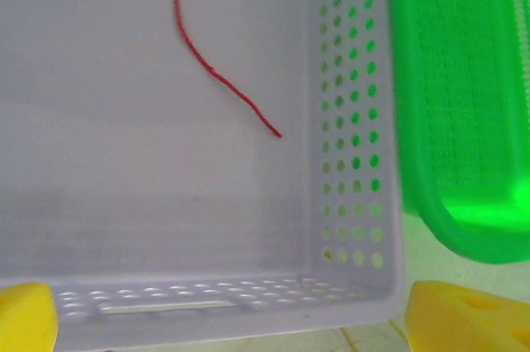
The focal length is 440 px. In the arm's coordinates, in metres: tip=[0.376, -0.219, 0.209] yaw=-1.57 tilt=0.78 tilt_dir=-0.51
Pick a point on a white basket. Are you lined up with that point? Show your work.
White basket: at (60, 148)
Spot straight below the gripper: (91, 260)
Error right in the image ≈ -0.021 m
Error up in the image ≈ 0.064 m
Image right, in the arm's axes = (cos(yaw), sin(yaw)) = (cos(-1.57), sin(-1.57)) = (0.001, -1.000)
Image up, in the arm's axes = (-sin(yaw), cos(yaw)) = (1.000, 0.001)
Move = error right × image right + error up × image up = -0.021 × (0.001, -1.000) + 0.064 × (1.000, 0.001) = (0.064, 0.021) m
New position = tip + move = (0.376, -0.219) + (0.064, 0.021) = (0.440, -0.198) m
Length of the move = √(0.064² + 0.021²) = 0.067 m
Lined up (within 0.02 m)? 0.067 ≥ 0.02, so no
